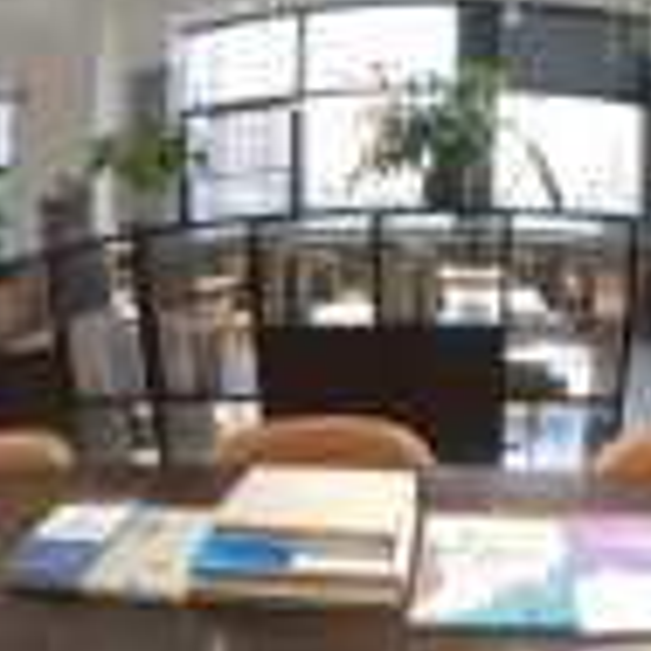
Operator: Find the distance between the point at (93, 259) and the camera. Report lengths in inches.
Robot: It's 88.7in away.
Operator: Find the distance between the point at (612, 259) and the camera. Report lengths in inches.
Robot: It's 70.0in away.
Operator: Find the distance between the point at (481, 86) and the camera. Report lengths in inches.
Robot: It's 64.3in away.
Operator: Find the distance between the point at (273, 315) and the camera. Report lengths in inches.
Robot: It's 73.5in away.
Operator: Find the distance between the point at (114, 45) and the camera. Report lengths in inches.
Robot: It's 234.1in away.
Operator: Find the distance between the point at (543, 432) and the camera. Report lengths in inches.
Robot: It's 116.5in away.
